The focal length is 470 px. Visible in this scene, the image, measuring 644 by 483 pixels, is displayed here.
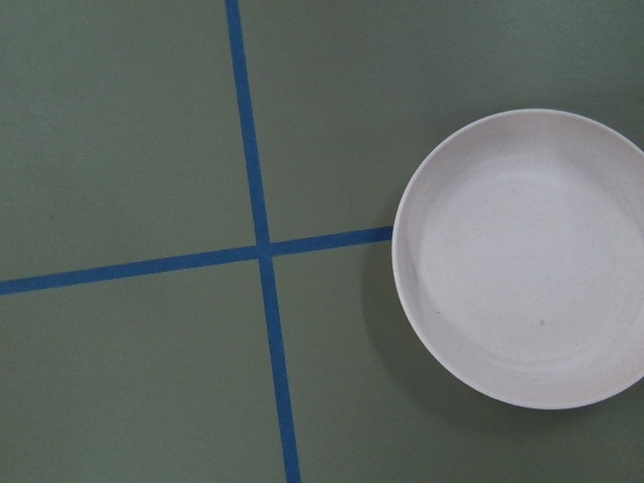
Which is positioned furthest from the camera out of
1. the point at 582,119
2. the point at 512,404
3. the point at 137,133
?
the point at 137,133

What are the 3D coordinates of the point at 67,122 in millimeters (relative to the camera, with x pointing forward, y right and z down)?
(352, -192, -92)

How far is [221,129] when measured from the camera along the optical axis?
1.149 ft

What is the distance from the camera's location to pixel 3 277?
13.33 inches

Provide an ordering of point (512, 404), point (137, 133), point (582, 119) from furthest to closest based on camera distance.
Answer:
point (137, 133) → point (582, 119) → point (512, 404)

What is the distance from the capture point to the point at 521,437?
0.32 metres

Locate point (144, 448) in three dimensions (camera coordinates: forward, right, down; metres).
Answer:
(0.324, -0.123, 0.142)

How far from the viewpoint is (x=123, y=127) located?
1.151 feet

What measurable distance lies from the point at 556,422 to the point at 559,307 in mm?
79

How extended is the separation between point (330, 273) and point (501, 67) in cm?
20.3

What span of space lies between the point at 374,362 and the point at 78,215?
0.24 m

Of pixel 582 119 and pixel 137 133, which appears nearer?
pixel 582 119

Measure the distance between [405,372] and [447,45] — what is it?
0.25m

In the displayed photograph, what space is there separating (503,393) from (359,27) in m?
0.28

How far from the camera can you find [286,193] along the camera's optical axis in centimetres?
34.4

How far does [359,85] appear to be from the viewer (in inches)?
13.92

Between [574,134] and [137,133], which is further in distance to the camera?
[137,133]

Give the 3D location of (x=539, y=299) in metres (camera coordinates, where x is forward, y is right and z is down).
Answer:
(0.328, 0.153, 0.039)

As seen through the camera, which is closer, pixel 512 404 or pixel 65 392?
pixel 512 404

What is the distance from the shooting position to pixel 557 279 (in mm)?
329

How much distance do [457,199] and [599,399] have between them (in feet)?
0.52

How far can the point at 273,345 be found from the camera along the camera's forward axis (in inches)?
13.05

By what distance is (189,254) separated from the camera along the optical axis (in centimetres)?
33.9
